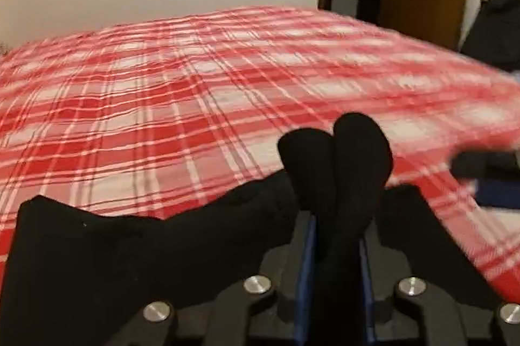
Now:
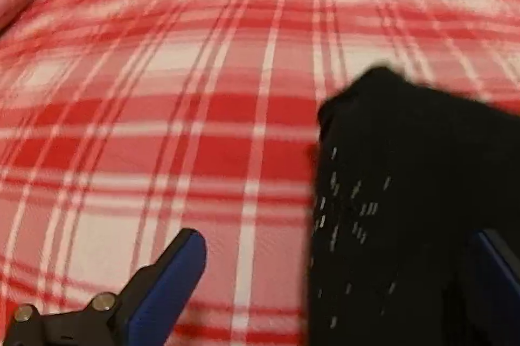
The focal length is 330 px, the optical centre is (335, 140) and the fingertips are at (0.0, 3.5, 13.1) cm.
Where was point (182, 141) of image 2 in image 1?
out of view
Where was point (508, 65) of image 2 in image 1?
[235, 158]
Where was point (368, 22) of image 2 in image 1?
[123, 151]
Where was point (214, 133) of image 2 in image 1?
out of view
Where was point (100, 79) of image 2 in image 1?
out of view
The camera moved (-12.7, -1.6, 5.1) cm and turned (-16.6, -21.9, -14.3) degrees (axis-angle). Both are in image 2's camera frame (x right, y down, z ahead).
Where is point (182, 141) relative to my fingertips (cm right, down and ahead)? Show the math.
Match in image 1: out of view, so can't triangulate
Estimated depth ≈ 18.9 cm
Right of the camera ≈ -9.4 cm
Down from the camera ≈ 0.1 cm
Offset = (right, down, depth) - fingertips = (-9.4, 0.1, 18.9) - (0.0, 3.5, 13.1) = (-9.4, -3.4, 5.8) cm
Would closing now pinch that exact spot? no
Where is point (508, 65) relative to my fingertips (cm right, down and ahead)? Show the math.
Match in image 1: (235, 158)
Lens distortion: too large to triangulate
Estimated depth ≈ 27.2 cm
Right of the camera ≈ 16.1 cm
Down from the camera ≈ -6.9 cm
Offset = (right, down, depth) - fingertips = (16.1, -6.9, 27.2) - (0.0, 3.5, 13.1) = (16.1, -10.4, 14.1) cm
Would closing now pinch that exact spot? no
